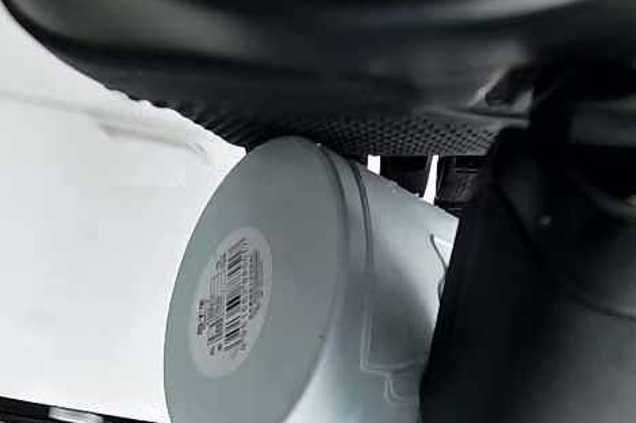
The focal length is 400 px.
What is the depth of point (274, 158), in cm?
8.7
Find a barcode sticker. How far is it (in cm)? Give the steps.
Pixel: (233, 292)
Edges: (212, 376), (250, 227)
Apparent size = √((250 − 212)² + (376 − 227)²) = 154 px
Real size ≈ 3.2 cm
Depth = focal length × real size ÷ apparent size = 400 × 3.2 ÷ 154 = 8.3 cm
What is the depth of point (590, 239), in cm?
4.3
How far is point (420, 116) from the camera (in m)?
0.07
